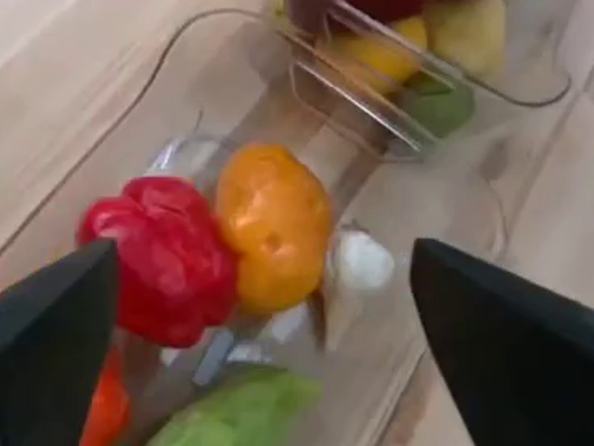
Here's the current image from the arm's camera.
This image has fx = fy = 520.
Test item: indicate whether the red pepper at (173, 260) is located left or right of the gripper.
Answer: Left
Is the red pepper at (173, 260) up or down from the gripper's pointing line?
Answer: Down
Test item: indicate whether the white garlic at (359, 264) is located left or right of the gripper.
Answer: Right
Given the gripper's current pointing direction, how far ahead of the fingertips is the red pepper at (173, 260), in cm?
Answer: ~10.4 cm
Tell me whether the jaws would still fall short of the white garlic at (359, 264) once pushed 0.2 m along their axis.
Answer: No
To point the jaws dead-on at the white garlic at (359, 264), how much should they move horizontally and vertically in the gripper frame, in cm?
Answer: Right 6.1 cm, down 8.4 cm
